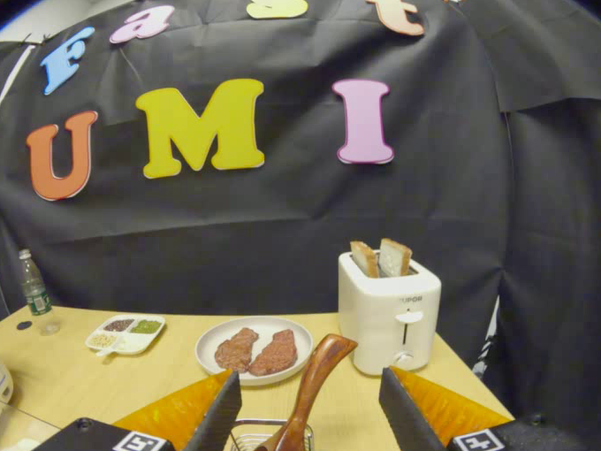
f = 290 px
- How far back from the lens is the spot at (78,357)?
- Close to 37.1 cm.
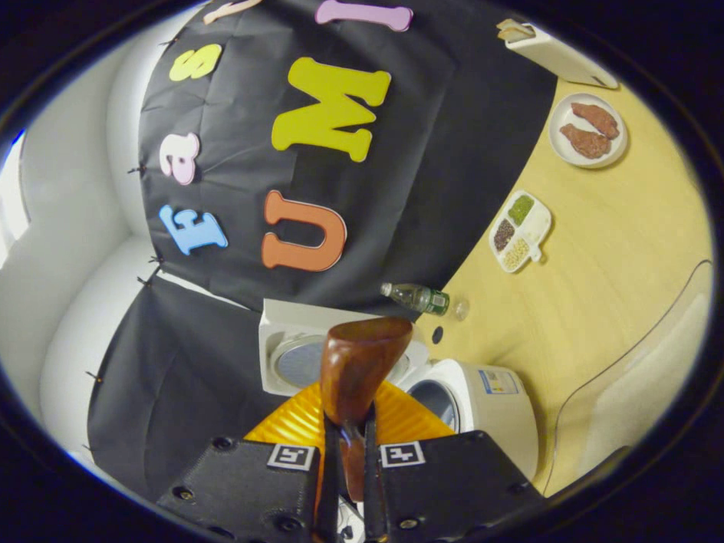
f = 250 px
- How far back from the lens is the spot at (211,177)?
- Close to 69.2 cm.
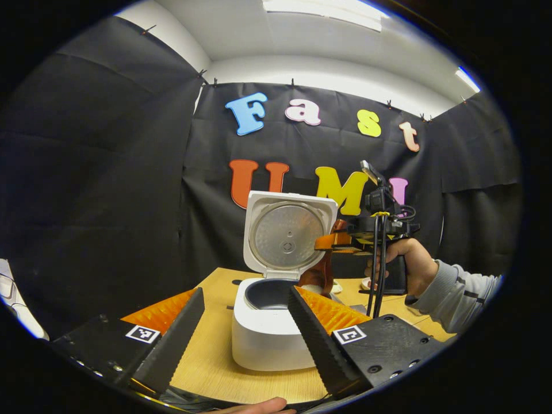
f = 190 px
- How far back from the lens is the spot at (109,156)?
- Close to 45.7 cm.
